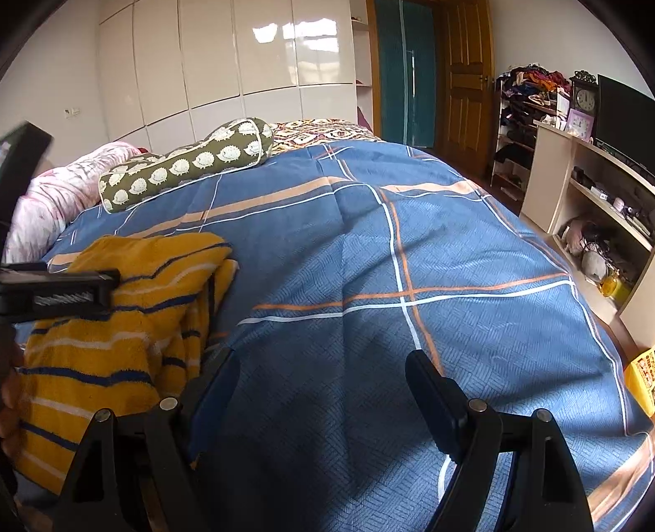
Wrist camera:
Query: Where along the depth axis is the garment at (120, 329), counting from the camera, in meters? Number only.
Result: 0.094
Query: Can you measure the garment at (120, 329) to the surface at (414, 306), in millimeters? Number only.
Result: 181
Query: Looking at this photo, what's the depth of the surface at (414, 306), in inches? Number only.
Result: 6.6
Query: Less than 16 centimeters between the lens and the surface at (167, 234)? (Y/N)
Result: N
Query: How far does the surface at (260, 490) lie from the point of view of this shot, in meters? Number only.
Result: 0.079
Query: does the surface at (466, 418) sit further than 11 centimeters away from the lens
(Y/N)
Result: N
